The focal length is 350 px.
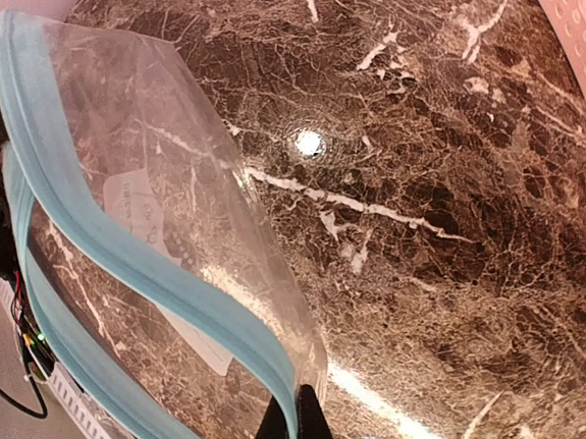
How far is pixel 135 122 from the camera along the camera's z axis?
0.885 feet

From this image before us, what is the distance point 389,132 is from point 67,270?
316mm

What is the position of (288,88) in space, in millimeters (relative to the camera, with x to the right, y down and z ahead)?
(-3, -91, 231)

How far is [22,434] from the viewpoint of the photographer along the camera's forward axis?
0.33 meters

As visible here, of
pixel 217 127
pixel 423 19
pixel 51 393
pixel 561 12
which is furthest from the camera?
pixel 51 393

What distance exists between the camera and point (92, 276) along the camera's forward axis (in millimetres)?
282

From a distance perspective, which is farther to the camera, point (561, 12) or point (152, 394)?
point (152, 394)

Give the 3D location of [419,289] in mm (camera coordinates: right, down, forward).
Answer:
(74, 41, 193)

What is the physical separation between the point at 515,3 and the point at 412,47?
9.0cm

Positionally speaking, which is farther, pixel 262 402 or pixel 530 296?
pixel 262 402

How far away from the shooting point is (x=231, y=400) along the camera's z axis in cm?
22.6

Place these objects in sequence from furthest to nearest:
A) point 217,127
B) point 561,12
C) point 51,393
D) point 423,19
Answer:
point 51,393
point 217,127
point 423,19
point 561,12

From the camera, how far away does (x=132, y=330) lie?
0.854 feet

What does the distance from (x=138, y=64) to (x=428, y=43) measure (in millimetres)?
249

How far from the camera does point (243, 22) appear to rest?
0.820ft

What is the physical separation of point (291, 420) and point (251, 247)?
0.528ft

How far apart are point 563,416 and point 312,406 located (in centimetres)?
19.8

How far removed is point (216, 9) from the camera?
261mm

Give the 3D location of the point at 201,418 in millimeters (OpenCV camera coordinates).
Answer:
(-71, 153, 233)

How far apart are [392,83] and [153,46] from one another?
22.0 cm

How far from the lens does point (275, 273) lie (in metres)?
0.22

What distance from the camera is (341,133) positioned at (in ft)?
0.71
